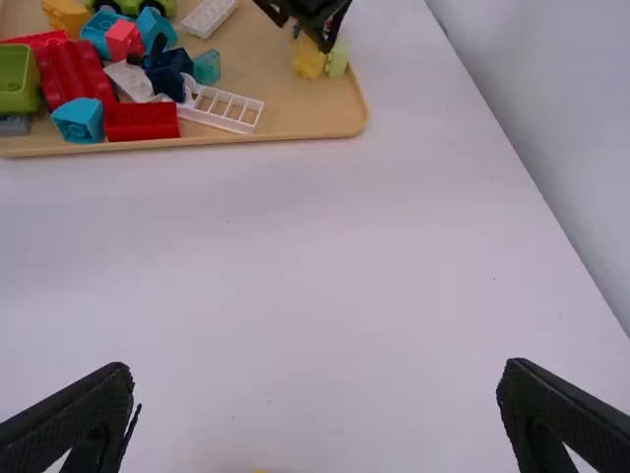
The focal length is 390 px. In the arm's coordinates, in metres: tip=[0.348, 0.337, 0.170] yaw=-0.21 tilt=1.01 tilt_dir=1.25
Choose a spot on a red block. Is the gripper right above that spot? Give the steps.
Red block: pixel (130, 122)
Spot straight below the gripper: (267, 442)
Gap right in the image ≈ -0.144 m
Gap up in the image ≈ 0.257 m
Image right, in the arm's axes = (cos(yaw), sin(yaw)) = (cos(-0.21), sin(-0.21)) = (0.978, -0.208)
Image up, in the arm's axes = (-sin(yaw), cos(yaw)) = (0.208, 0.978)
Move = gap right × image right + gap up × image up = -0.144 × (0.978, -0.208) + 0.257 × (0.208, 0.978) = (-0.087, 0.281) m
Target = tip + move = (0.348, 0.337) + (-0.087, 0.281) = (0.261, 0.618) m
Length of the move = √((-0.087)² + 0.281²) = 0.294 m
Lined up (within 0.02 m)? 0.294 ≥ 0.02, so no
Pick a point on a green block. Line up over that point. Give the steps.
Green block: pixel (18, 68)
Spot straight below the gripper: (267, 442)
Gap right in the image ≈ -0.250 m
Gap up in the image ≈ 0.298 m
Image right, in the arm's axes = (cos(yaw), sin(yaw)) = (cos(-0.21), sin(-0.21)) = (0.978, -0.208)
Image up, in the arm's axes = (-sin(yaw), cos(yaw)) = (0.208, 0.978)
Move = gap right × image right + gap up × image up = -0.250 × (0.978, -0.208) + 0.298 × (0.208, 0.978) = (-0.183, 0.343) m
Target = tip + move = (0.348, 0.337) + (-0.183, 0.343) = (0.165, 0.680) m
Length of the move = √((-0.183)² + 0.343²) = 0.389 m
Lined up to begin with (within 0.02 m)? 0.389 ≥ 0.02, so no
